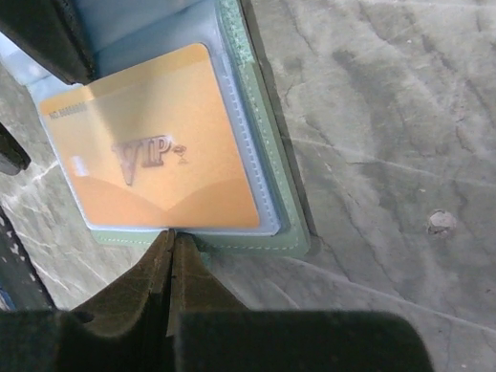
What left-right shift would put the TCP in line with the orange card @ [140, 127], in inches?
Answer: left by 0.4 in
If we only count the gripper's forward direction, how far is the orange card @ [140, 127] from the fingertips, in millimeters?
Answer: about 19 mm
